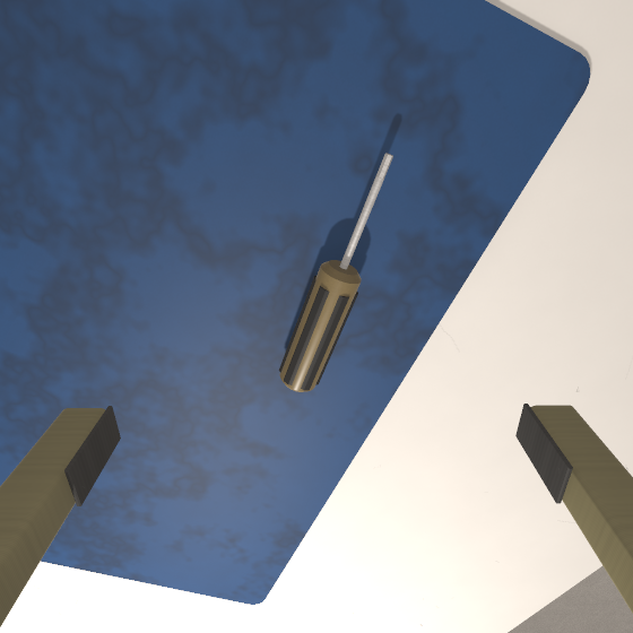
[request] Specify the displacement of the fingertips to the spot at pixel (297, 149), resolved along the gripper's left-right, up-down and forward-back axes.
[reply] 0.3 in left, 2.3 in up and 4.4 in forward
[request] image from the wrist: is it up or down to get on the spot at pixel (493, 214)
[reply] Up
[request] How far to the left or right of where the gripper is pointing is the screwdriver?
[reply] 0.2 in right
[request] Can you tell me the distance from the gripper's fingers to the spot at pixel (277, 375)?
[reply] 5.4 in
